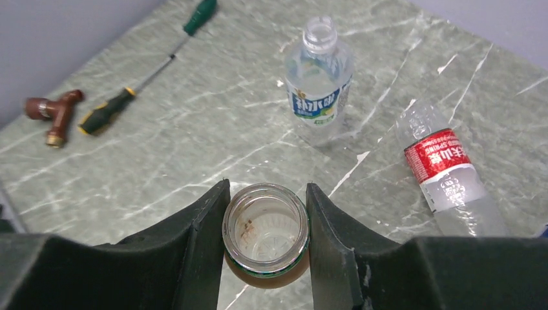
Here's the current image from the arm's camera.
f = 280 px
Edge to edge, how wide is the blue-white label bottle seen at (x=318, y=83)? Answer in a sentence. I'd put it at 6.7 centimeters.
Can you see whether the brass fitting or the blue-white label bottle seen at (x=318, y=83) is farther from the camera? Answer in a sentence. I think the brass fitting.
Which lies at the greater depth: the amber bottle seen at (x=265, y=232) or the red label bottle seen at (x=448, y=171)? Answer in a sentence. The more distant is the red label bottle.
